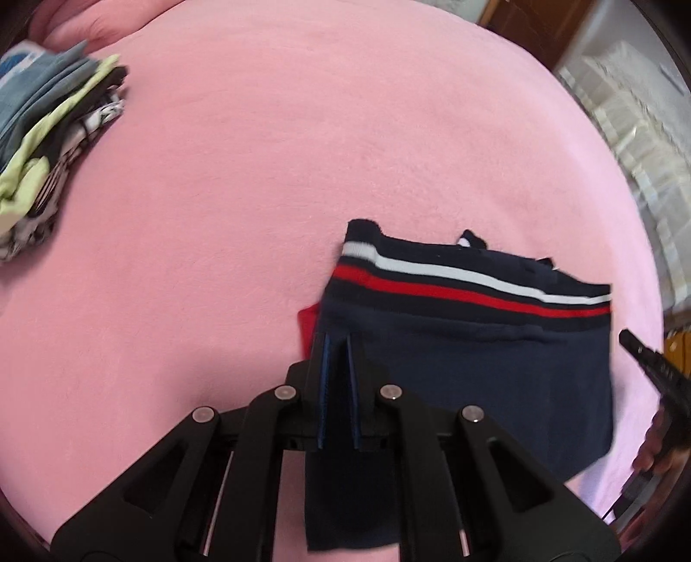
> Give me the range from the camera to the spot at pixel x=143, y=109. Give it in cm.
21.8
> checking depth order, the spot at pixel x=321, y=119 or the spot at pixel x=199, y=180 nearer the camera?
spot at pixel x=199, y=180
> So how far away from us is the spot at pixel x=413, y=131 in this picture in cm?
23.5
